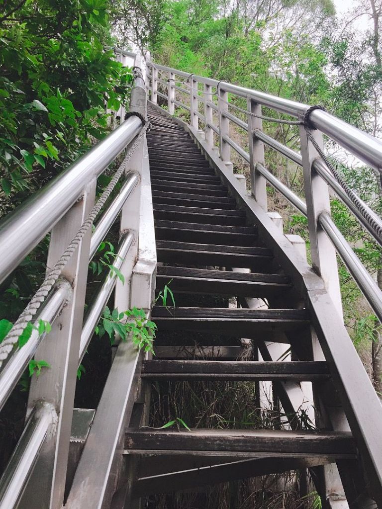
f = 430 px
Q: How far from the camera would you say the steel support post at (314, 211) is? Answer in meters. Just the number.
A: 2.19
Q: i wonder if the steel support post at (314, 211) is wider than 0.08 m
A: yes
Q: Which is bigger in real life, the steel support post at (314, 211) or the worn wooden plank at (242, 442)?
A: steel support post
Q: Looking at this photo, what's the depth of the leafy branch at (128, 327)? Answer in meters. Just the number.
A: 1.69
